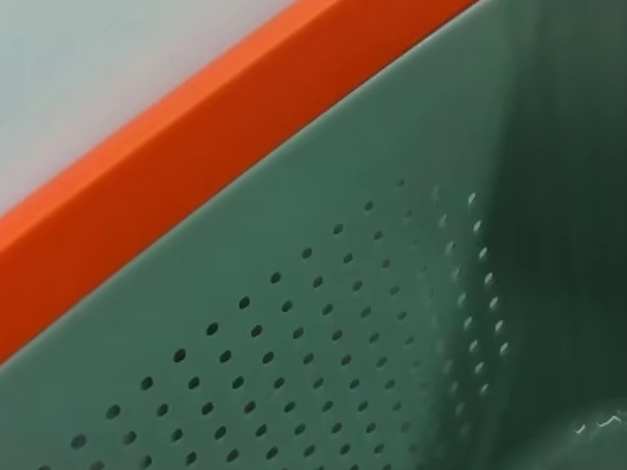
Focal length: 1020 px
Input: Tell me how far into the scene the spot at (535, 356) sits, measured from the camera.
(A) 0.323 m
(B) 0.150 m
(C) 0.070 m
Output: (A)
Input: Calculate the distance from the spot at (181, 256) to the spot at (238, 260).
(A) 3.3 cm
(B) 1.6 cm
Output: (B)
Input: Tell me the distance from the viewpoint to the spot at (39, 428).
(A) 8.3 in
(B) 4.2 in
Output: (A)
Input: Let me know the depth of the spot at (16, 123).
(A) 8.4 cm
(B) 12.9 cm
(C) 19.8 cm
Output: (C)
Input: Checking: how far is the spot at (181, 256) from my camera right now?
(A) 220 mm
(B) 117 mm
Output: (A)
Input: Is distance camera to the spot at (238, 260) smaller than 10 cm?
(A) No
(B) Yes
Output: (A)
